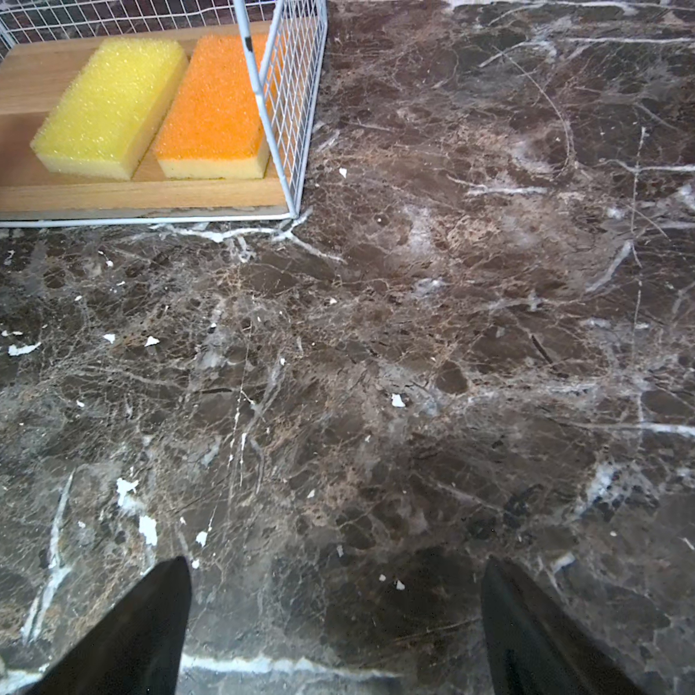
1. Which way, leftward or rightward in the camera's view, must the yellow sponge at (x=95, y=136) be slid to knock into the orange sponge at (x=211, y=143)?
rightward
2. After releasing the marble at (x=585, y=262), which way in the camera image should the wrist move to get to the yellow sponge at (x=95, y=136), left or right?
left
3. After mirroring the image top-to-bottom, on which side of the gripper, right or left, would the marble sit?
right
